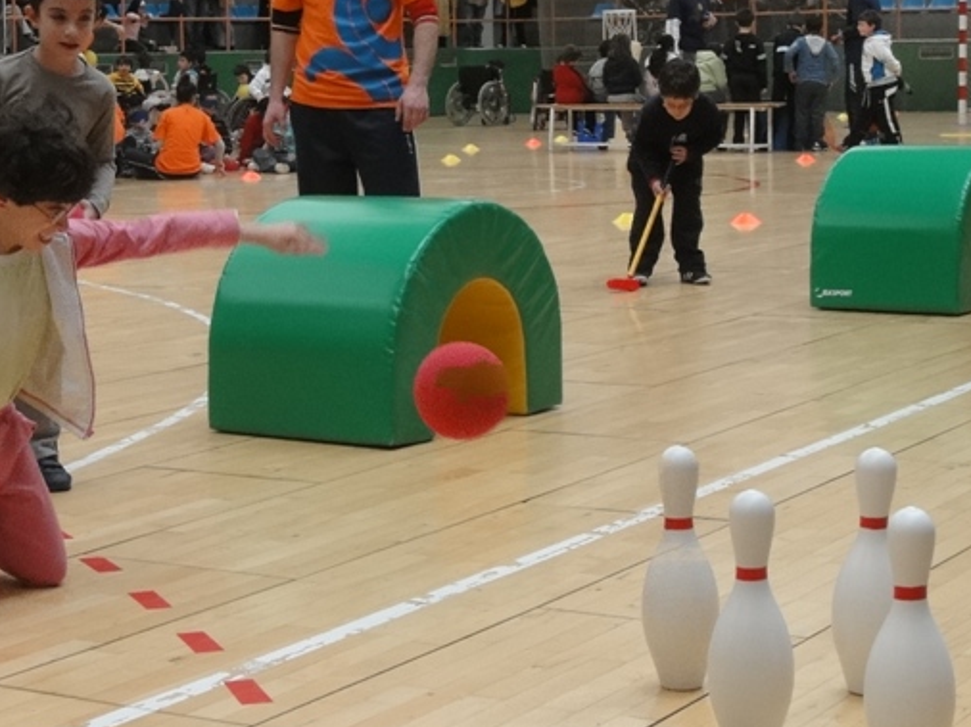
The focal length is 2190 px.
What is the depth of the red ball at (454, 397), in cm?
652.0
